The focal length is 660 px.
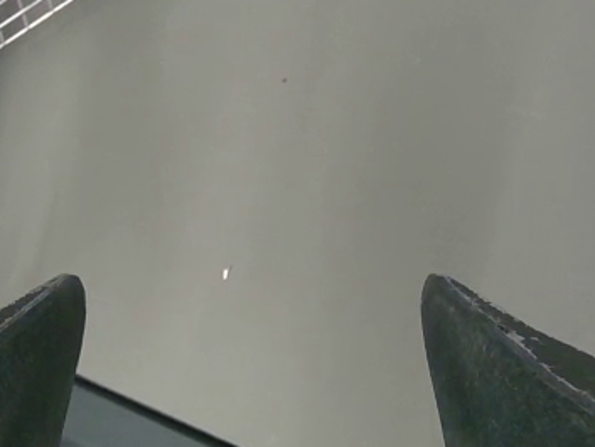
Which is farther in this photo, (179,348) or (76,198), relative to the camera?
(76,198)

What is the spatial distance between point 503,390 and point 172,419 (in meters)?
0.444

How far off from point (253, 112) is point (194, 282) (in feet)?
0.451

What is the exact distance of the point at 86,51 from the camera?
562mm

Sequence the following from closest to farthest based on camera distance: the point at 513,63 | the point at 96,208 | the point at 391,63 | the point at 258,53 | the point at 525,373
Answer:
the point at 525,373, the point at 513,63, the point at 391,63, the point at 258,53, the point at 96,208

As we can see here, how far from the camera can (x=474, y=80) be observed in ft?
1.423

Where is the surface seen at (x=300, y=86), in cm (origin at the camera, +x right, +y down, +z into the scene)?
(0.2, -10.0, 48.2)

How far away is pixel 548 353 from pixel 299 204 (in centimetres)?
37.9

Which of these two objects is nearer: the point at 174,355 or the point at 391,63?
the point at 391,63

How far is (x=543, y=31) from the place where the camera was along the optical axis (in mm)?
419

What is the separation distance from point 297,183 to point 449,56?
0.136m

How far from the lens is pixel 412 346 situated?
0.441 m

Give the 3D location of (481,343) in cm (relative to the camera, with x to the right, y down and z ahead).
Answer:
(3.1, 2.0, 11.3)

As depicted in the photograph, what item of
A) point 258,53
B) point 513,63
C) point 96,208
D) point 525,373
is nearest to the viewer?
point 525,373

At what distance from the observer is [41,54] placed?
581mm

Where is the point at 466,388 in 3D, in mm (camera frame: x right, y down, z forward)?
(30, 29, 120)

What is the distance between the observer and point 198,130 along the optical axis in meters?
0.513

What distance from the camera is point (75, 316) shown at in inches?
5.50

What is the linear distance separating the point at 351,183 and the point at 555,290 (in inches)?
5.83

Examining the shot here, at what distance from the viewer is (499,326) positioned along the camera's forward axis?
0.368ft

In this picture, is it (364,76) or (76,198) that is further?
(76,198)

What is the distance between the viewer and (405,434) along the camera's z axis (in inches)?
17.33

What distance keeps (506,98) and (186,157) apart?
0.241 m
